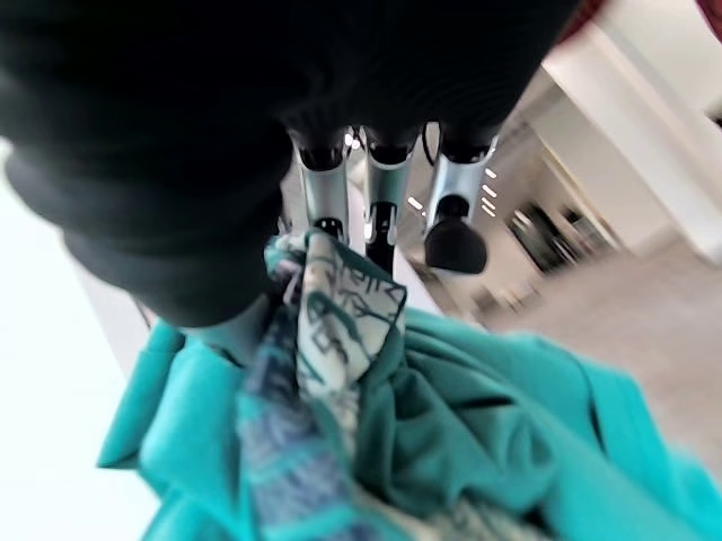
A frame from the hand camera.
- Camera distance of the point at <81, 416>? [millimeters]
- Depth: 605 millimeters.
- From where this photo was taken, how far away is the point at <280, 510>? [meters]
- 0.11 meters, roughly.
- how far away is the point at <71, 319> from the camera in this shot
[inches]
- 26 inches from the camera.
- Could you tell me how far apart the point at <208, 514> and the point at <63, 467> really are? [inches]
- Just about 25 inches.
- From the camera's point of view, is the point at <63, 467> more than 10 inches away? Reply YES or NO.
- YES
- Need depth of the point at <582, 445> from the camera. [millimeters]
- Around 125 millimeters.
